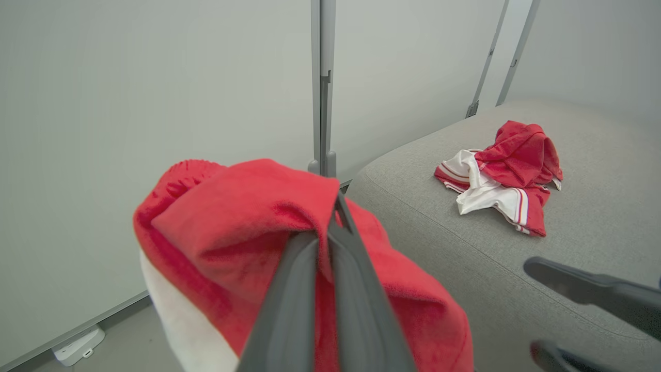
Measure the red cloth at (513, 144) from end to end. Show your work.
True size ≈ 12.3 cm
Edges: (507, 121), (524, 187)
Size in the image = √((524 − 507)² + (187 − 121)²) = 68 px
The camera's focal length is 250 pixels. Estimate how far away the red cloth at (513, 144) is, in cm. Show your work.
Distance from the camera = focal length × true size / size in the image = 250 × 12.3 / 68 = 45.2 cm
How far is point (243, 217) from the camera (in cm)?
8.3
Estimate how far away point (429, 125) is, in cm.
121.4
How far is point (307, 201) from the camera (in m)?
0.085
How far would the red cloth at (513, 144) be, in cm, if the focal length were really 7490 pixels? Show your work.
Distance from the camera = focal length × true size / size in the image = 7490 × 12.3 / 68 = 1354.8 cm
